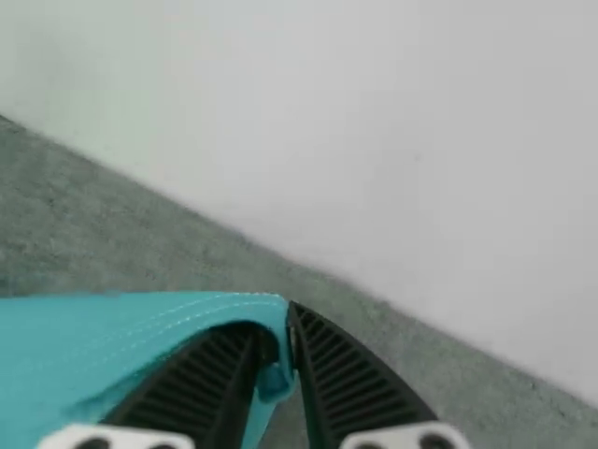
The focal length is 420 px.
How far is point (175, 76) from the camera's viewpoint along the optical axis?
281 millimetres

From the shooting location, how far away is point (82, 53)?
0.281m

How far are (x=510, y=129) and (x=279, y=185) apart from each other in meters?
0.163

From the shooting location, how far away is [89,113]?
1.026 feet

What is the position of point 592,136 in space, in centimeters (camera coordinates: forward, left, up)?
(25.9, -18.3, 5.1)

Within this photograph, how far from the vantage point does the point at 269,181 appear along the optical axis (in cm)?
32.9

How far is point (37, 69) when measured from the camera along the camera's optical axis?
11.61 inches

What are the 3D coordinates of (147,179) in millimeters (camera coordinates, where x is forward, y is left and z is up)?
(334, 116, 32)

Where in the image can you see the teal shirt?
[112,345]

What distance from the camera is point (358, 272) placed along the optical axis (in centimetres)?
37.0

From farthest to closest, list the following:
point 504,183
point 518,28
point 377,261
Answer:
point 377,261 > point 504,183 > point 518,28

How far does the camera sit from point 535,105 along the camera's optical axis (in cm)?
25.3

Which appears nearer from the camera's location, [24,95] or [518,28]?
[518,28]

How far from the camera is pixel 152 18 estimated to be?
255 millimetres

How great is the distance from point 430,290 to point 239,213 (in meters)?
0.182

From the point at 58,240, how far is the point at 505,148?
11.83 inches

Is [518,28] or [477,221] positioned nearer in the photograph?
[518,28]

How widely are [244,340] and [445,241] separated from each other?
0.269 m
